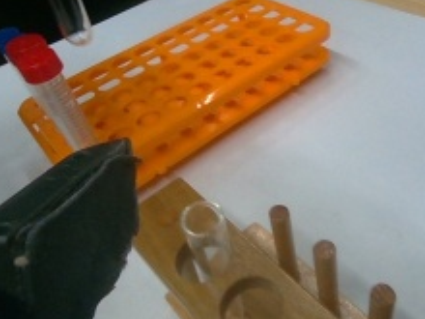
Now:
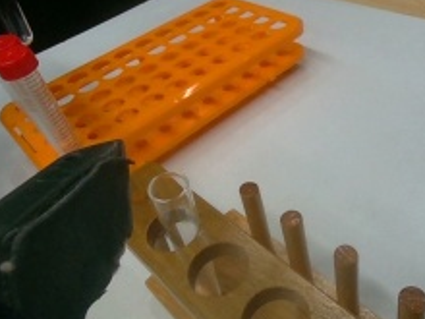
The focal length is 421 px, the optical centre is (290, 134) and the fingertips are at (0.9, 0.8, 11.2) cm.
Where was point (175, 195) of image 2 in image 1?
[210, 227]
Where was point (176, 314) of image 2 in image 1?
out of view
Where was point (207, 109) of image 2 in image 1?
[229, 113]
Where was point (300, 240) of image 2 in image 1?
[332, 273]
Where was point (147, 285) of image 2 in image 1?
[167, 300]
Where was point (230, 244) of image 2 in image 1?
[261, 278]
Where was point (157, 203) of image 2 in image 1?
[190, 236]
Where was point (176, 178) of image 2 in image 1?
[213, 208]
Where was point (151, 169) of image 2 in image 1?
[182, 191]
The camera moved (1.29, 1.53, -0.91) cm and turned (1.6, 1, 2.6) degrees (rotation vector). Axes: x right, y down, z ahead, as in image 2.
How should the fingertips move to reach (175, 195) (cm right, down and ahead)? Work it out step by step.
In image 1: (210, 227)
Lens distortion: small
Corrected for the turn = (210, 227) rotated by (-1.6, -1, -2.6) degrees = (206, 243)
Disparity in y = 243 - 195 = 48 px
Pixels from centre = 243 - 134 = 109 px
Depth = (focal length · move down - pixels from centre · move ahead) / disparity = (421 · 1.53 - 109 · (-0.91)) / 48 = (644.13 - (-99.19)) / 48 = 743.32 / 48 = 15.5 cm
Right of the camera = (x - centre x) · depth / focal length = (175 - 290) · 15.5 / 421 = -4.2 cm
Down from the camera = (y - centre y) · depth / focal length = (195 - 134) · 15.5 / 421 = 2.2 cm
From the fingertips = (right, down, depth) - fingertips = (-4.2, 2.2, 15.5) - (0.9, 0.8, 11.2) = (-5.1, 1.4, 4.3) cm
Between the fingers? no
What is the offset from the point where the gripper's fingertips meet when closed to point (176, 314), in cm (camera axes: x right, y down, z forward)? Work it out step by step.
In image 1: out of view, so can't triangulate
Estimated depth ≈ 22.3 cm
Right of the camera = (x - centre x) · depth / focal length = (176 - 290) · 22.3 / 421 = -6.0 cm
Down from the camera = (y - centre y) · depth / focal length = (314 - 134) · 22.3 / 421 = 9.5 cm
From the fingertips = (right, down, depth) - fingertips = (-6.0, 9.5, 22.3) - (0.9, 0.8, 11.2) = (-6.9, 8.7, 11.1) cm
Between the fingers? no
